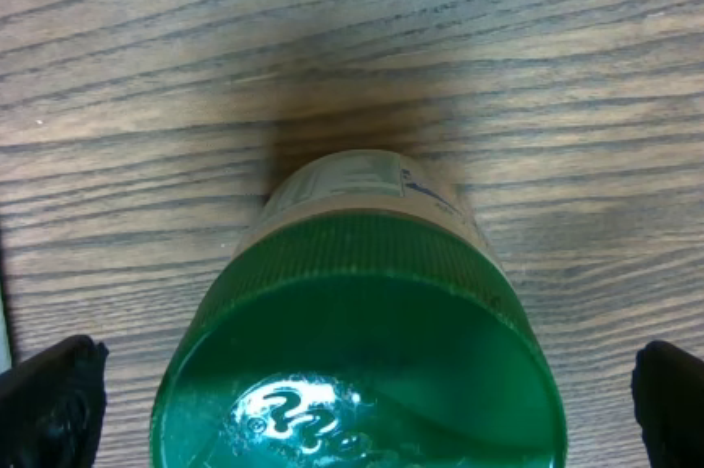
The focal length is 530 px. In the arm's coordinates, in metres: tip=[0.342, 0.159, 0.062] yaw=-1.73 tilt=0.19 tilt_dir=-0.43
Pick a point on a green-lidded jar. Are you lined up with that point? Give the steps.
Green-lidded jar: at (360, 361)
Spot straight below the gripper: (381, 365)
Gap right in the image ≈ -0.003 m
Gap up in the image ≈ 0.014 m
Image right, in the arm's axes = (cos(yaw), sin(yaw)) = (cos(-1.73), sin(-1.73)) = (-0.159, -0.987)
Image up, in the arm's axes = (-sin(yaw), cos(yaw)) = (0.987, -0.159)
Move = gap right × image right + gap up × image up = -0.003 × (-0.159, -0.987) + 0.014 × (0.987, -0.159) = (0.014, 0.001) m
Target = tip + move = (0.342, 0.159) + (0.014, 0.001) = (0.356, 0.160) m
Distance to move = √(0.014² + 0.001²) = 0.014 m
Lined up (within 0.02 m)? 0.014 < 0.02, so yes
